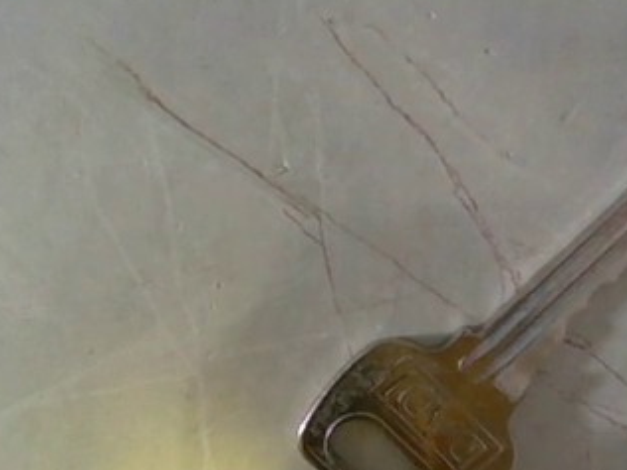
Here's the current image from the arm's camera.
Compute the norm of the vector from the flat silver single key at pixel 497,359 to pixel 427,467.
~1.5 cm
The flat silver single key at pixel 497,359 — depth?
~9.3 cm
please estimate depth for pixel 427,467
~9.3 cm
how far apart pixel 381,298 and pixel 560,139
~2.7 cm
